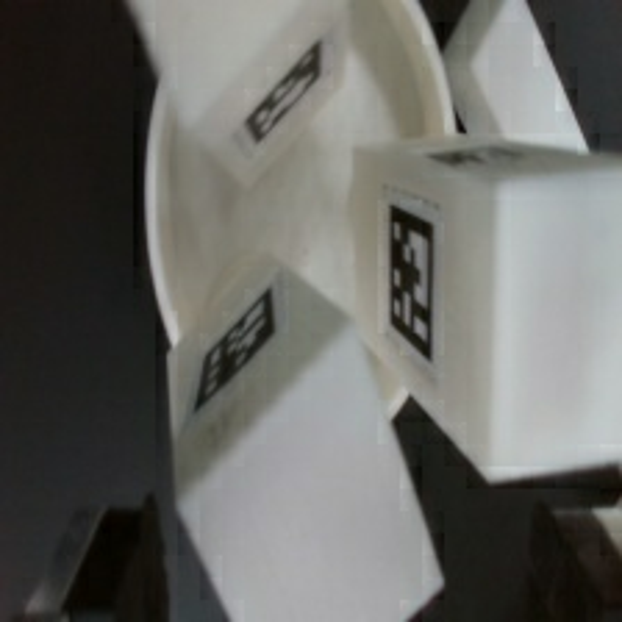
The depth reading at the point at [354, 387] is 7.3 centimetres.
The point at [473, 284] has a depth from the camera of 9.1 centimetres.
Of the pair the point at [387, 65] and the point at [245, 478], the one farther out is the point at [387, 65].
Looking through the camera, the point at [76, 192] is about 16.1 centimetres away.
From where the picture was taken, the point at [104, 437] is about 17.7 centimetres away.
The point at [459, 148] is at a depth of 11.8 centimetres.
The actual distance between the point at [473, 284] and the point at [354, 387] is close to 3.3 centimetres.
